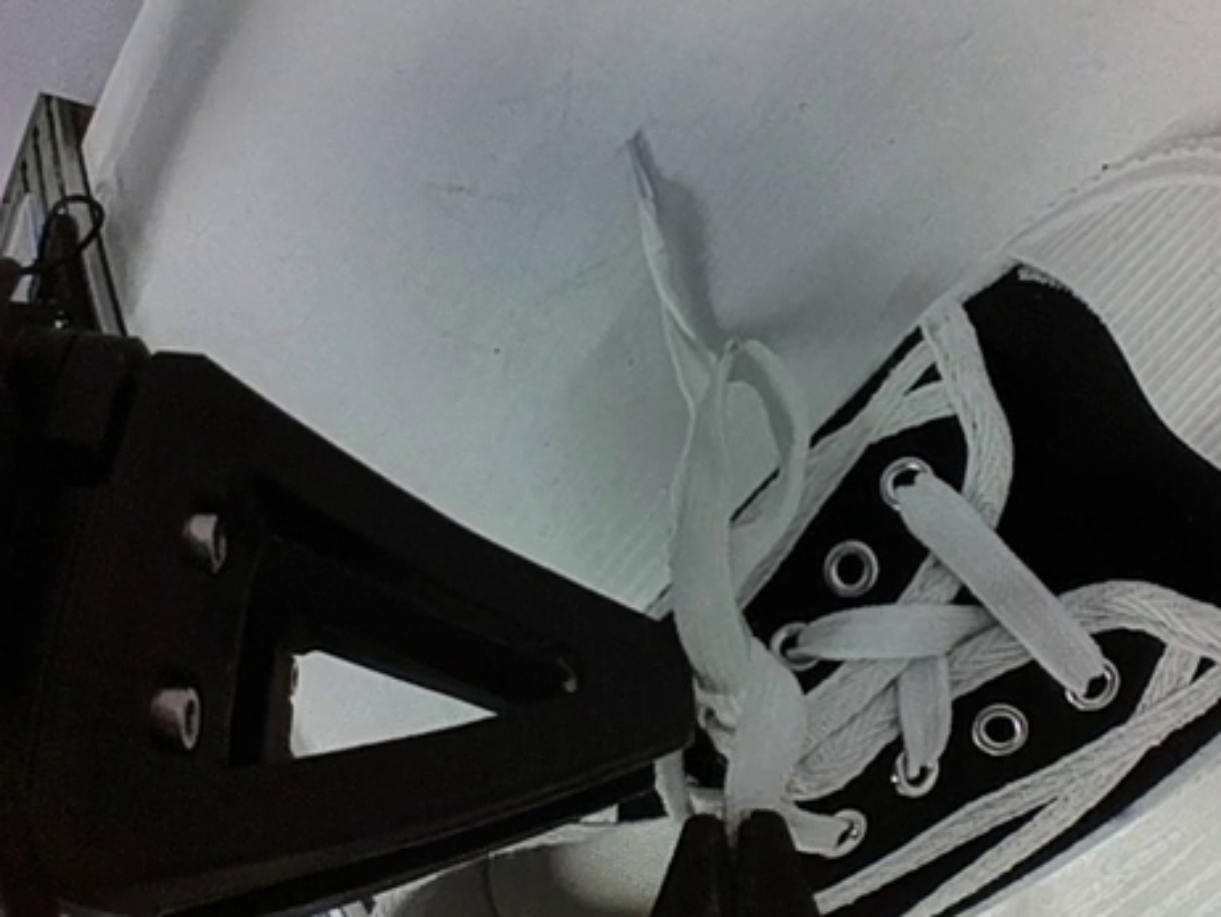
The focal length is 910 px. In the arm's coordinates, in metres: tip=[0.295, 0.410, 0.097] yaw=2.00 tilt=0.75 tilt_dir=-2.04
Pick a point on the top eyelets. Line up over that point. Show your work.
Top eyelets: at (852, 831)
Going straight down, the gripper lands at: (886, 749)
Offset right in the image ≈ -0.004 m
Offset up in the image ≈ -0.014 m
Image right, in the arm's axes = (cos(yaw), sin(yaw)) = (cos(2.00), sin(2.00)) = (-0.416, 0.909)
Image up, in the arm's axes = (-sin(yaw), cos(yaw)) = (-0.909, -0.416)
Move = offset right × image right + offset up × image up = -0.004 × (-0.416, 0.909) + (-0.014) × (-0.909, -0.416) = (0.014, 0.002) m
Target = tip + move = (0.295, 0.410) + (0.014, 0.002) = (0.309, 0.412) m
Length of the move = √(0.014² + 0.002²) = 0.014 m
Lined up before the move (within 0.02 m)? 0.014 < 0.02, so yes
